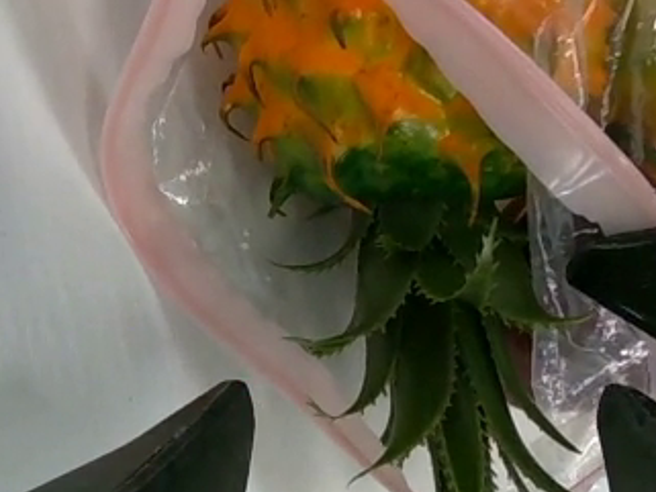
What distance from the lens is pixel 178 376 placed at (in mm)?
212

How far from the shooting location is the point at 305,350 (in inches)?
8.68

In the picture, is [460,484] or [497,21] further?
[460,484]

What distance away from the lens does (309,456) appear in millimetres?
237

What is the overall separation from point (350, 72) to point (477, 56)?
0.109 feet

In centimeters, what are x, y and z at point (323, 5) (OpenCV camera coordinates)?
(0.0, -5.2, 17.9)

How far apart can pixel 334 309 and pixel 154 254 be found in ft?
0.204

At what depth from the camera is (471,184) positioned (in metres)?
0.177

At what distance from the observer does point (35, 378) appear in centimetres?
18.9

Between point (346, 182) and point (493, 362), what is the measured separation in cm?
5.5

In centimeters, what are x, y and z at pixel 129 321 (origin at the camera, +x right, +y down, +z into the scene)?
(-4.8, 1.9, 20.6)

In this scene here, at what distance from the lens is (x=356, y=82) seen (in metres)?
0.176

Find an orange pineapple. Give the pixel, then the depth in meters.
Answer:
[336,33], 0.177 meters

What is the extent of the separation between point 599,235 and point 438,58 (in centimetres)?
5.8

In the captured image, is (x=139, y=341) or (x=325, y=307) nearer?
(x=139, y=341)

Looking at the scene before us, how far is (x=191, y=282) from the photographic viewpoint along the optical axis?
0.710 ft

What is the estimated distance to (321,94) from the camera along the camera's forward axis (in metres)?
0.182

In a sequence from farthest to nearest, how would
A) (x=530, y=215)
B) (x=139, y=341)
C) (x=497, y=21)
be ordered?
(x=139, y=341), (x=530, y=215), (x=497, y=21)
